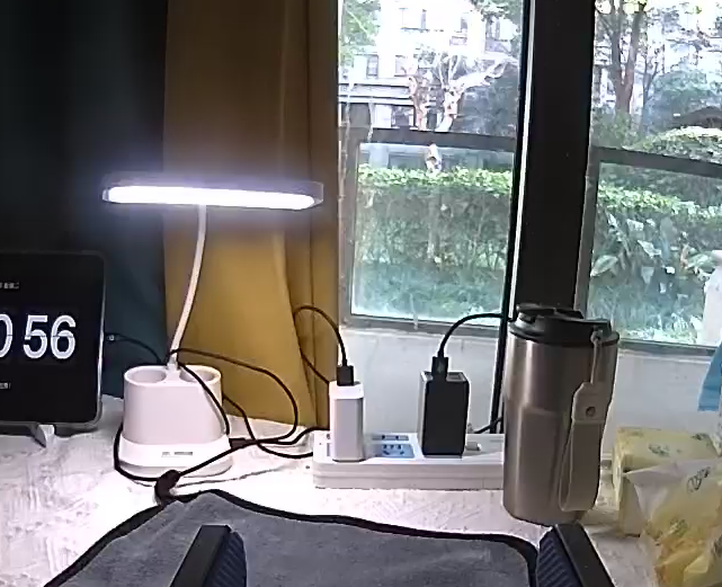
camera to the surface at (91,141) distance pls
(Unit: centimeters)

Somewhere near 65.3 cm.

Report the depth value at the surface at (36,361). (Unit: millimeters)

Estimated at 638 mm.

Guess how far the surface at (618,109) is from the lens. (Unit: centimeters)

Roughly 237.2 cm from the viewpoint.

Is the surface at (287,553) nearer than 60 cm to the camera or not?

yes

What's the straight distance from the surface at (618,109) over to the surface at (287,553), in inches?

The distance is about 91.7 in.

